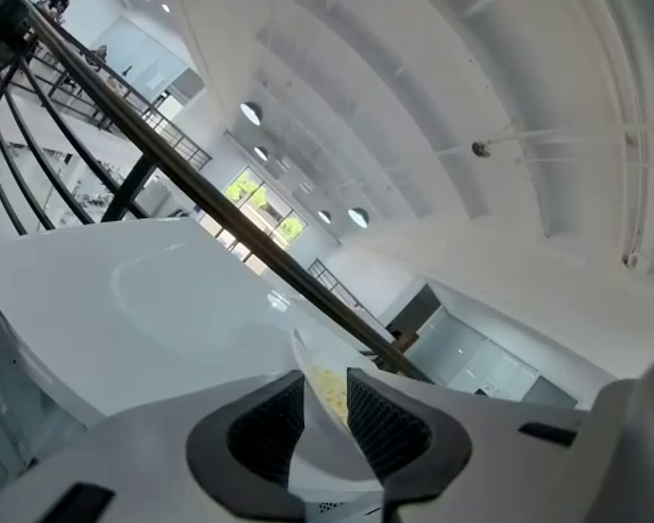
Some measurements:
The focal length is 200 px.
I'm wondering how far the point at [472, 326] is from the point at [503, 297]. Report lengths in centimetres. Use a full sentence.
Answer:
Measured point to point, the point at [503, 297] and the point at [472, 326] are 208.1 cm apart.
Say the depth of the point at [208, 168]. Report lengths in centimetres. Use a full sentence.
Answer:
The point at [208, 168] appears at a camera distance of 607.7 cm.
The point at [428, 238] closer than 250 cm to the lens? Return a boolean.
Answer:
false
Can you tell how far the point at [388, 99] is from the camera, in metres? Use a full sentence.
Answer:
The distance from the camera to the point at [388, 99] is 2.749 m.
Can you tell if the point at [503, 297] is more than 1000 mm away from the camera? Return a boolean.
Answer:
true
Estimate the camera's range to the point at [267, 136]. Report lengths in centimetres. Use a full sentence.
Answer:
The depth of the point at [267, 136] is 596.5 cm.
